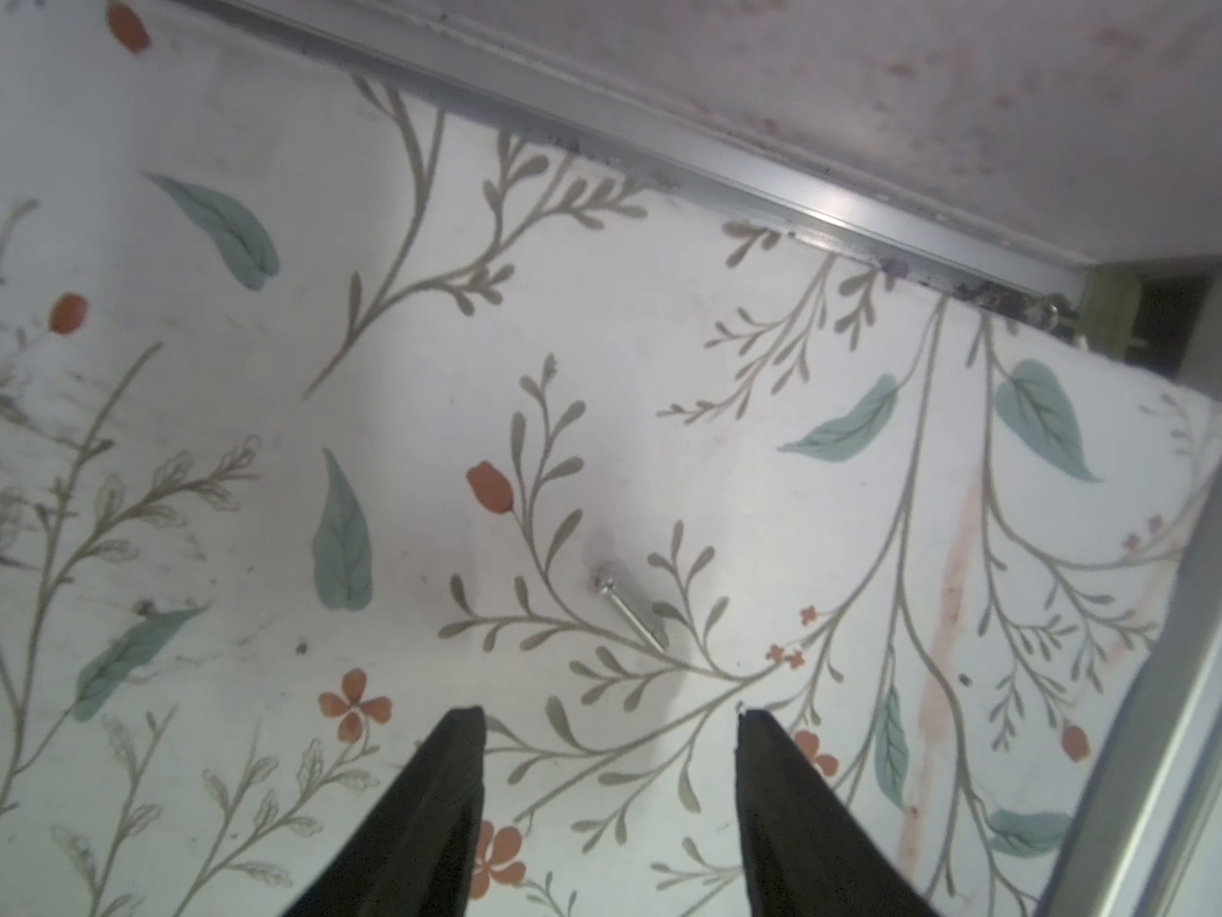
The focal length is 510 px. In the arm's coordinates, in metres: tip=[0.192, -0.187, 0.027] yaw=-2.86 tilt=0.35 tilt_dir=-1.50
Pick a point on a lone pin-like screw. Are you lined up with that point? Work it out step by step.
Lone pin-like screw: pixel (625, 602)
Where the gripper would land: (602, 679)
Error right in the picture: about 0.005 m
Error up in the picture: about 0.016 m
Picture right, in the arm's axes = (cos(yaw), sin(yaw)) = (cos(-2.86), sin(-2.86)) = (-0.961, -0.278)
Picture up, in the arm's axes = (-sin(yaw), cos(yaw)) = (0.278, -0.961)
Move = error right * picture right + error up * picture up = 0.005 * (-0.961, -0.278) + 0.016 * (0.278, -0.961) = (0.000, -0.017) m
Target = tip + move = (0.192, -0.187) + (0.000, -0.017) = (0.192, -0.204) m
Length of the move = sqrt(0.000^2 + (-0.017)^2) = 0.017 m
Lined up (within 0.02 m)? 0.017 < 0.02, so yes
